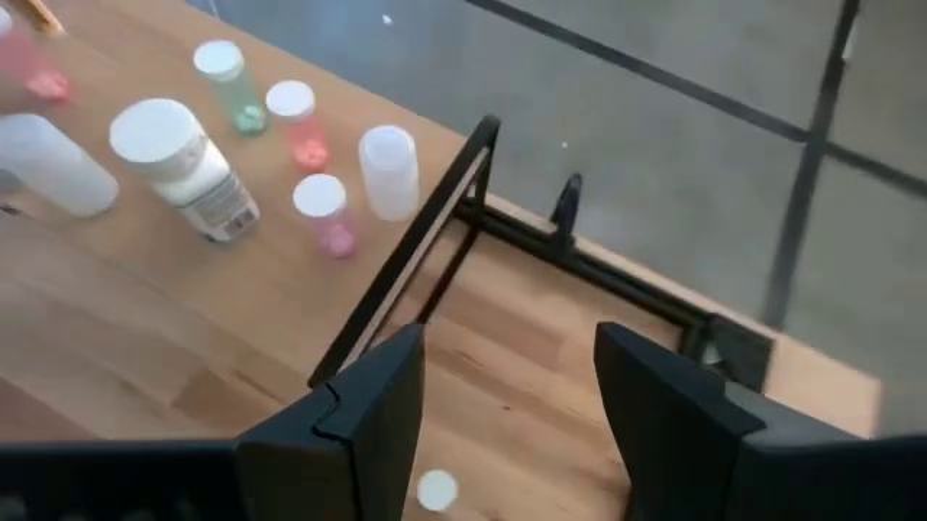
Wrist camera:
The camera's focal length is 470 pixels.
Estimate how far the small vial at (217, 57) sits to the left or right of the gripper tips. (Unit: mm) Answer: 162 mm left, roughly.
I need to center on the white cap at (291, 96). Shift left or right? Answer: Confirmed: left.
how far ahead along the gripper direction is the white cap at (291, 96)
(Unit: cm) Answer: The white cap at (291, 96): 18.9 cm.
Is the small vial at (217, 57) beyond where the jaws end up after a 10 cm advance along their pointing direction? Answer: Yes.
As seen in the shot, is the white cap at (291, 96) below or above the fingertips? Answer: The white cap at (291, 96) appears above the fingertips in the shot.
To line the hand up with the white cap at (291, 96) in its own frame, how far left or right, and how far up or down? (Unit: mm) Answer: The gripper should go 116 mm left and 51 mm up.
